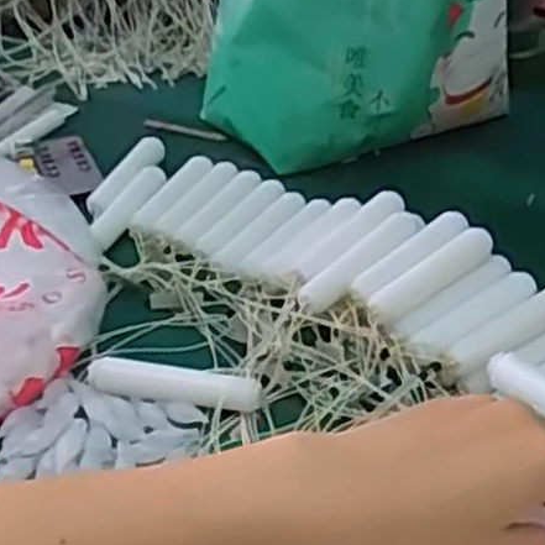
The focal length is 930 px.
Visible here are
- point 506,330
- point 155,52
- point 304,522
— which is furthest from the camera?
point 155,52

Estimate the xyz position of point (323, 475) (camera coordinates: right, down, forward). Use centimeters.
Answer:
(1.8, 7.1, 32.1)

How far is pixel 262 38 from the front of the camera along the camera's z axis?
67.2 centimetres

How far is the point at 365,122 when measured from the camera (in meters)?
0.661

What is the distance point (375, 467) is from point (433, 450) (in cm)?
2.3

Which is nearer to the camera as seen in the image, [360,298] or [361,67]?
[360,298]

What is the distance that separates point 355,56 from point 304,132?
0.219 ft

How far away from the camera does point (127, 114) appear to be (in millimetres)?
790

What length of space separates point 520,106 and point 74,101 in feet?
1.223

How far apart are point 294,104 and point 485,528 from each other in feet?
1.340

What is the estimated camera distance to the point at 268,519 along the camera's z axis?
0.312m

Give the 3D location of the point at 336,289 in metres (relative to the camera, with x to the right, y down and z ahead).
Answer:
(0.035, 0.010, 0.507)

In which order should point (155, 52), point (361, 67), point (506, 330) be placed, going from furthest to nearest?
1. point (155, 52)
2. point (361, 67)
3. point (506, 330)

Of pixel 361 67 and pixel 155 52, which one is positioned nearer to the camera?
pixel 361 67

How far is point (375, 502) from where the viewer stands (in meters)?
0.319

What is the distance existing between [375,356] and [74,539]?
224 millimetres

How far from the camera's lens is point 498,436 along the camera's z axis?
332 mm

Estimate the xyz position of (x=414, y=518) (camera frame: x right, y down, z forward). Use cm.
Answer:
(5.0, 8.7, 32.1)

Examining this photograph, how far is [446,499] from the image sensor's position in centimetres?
32.5

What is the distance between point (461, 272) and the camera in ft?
1.695

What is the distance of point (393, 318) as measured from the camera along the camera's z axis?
1.614 ft

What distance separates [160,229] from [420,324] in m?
0.201

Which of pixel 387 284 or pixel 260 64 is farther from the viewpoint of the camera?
pixel 260 64
